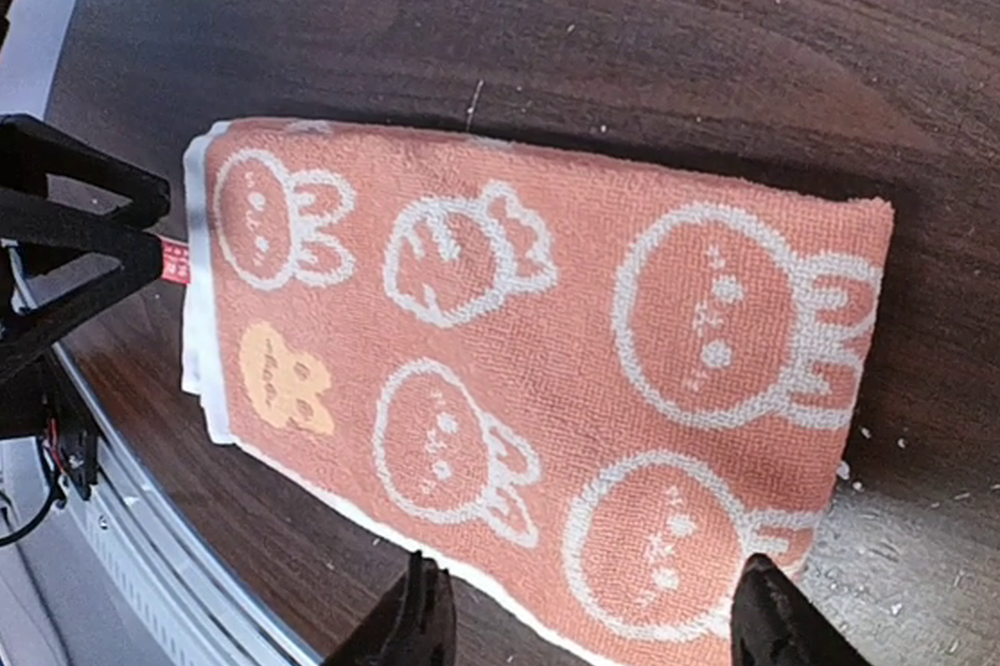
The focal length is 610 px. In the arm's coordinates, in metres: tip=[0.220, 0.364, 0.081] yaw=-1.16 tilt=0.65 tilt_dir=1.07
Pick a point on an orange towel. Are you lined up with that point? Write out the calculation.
Orange towel: at (564, 372)
Spot straight below the gripper: (672, 509)
Offset right in the picture ≈ -0.027 m
Offset up in the picture ≈ 0.033 m
Picture right, in the arm's axes = (cos(yaw), sin(yaw)) = (cos(-1.16), sin(-1.16)) = (0.399, -0.917)
Picture up, in the arm's axes = (-sin(yaw), cos(yaw)) = (0.917, 0.399)
Move = offset right × picture right + offset up × picture up = -0.027 × (0.399, -0.917) + 0.033 × (0.917, 0.399) = (0.019, 0.038) m
New position = tip + move = (0.220, 0.364) + (0.019, 0.038) = (0.239, 0.402) m
Length of the move = √(0.019² + 0.038²) = 0.042 m
Lined up (within 0.02 m)? 0.042 ≥ 0.02, so no
